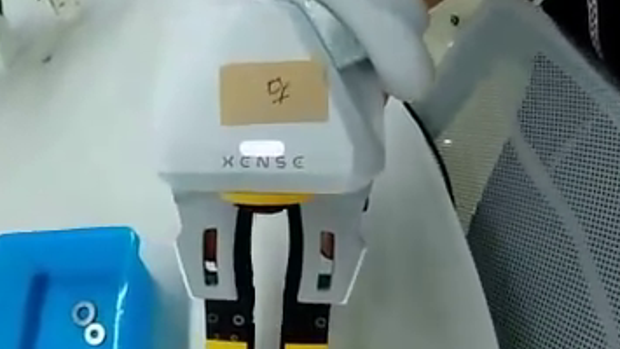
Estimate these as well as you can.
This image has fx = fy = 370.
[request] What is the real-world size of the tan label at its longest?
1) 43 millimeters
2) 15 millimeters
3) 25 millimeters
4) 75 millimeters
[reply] 3
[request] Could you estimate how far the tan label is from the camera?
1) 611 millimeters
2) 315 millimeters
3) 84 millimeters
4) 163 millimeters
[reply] 3
